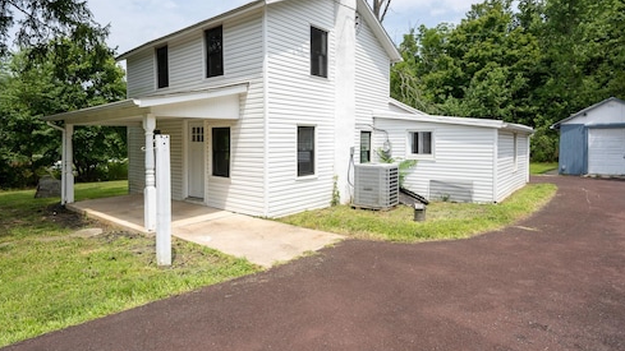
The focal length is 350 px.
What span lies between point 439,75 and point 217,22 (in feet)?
72.9

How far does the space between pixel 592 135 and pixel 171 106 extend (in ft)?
66.6

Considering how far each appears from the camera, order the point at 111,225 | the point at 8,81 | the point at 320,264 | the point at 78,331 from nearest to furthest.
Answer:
the point at 78,331 → the point at 320,264 → the point at 111,225 → the point at 8,81

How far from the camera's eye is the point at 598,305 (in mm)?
4137

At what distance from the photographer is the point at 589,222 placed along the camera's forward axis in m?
8.34

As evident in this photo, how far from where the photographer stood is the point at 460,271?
5128 mm

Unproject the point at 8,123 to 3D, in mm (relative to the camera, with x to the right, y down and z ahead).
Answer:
(-14618, -2518, 16037)

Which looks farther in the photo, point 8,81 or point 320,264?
point 8,81

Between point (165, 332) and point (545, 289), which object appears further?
point (545, 289)

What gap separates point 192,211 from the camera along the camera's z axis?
344 inches

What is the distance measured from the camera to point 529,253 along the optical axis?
604 centimetres

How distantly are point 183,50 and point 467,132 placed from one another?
839 centimetres

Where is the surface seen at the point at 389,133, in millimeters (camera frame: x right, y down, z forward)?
(2472, -1391, 11650)

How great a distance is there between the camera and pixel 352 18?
10015 millimetres

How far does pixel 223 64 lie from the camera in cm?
884

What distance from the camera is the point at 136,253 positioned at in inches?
223

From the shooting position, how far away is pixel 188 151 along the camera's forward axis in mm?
9823

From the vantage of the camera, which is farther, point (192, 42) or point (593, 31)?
point (593, 31)

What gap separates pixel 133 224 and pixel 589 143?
68.6 feet

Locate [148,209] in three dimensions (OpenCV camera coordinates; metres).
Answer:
(-3.17, 0.66, 6.65)

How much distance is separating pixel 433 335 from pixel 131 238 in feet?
18.5

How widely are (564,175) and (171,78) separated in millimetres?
19333

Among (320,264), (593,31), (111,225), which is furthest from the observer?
(593,31)
